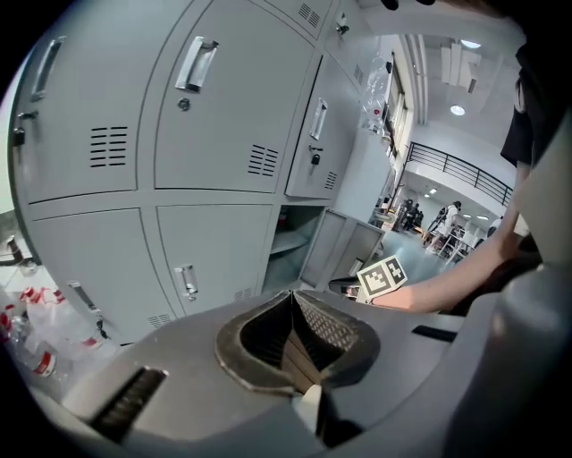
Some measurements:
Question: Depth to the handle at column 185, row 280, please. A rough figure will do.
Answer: 28 centimetres.

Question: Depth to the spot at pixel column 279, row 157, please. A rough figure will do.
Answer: 30 centimetres.

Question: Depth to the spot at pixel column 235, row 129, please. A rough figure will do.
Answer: 21 centimetres.

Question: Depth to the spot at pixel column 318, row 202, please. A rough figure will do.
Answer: 49 centimetres.

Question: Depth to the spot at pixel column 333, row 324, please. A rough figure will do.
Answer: 6 centimetres.

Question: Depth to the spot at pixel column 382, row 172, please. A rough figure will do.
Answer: 68 centimetres.

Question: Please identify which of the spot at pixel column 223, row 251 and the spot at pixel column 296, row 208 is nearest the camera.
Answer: The spot at pixel column 223, row 251.

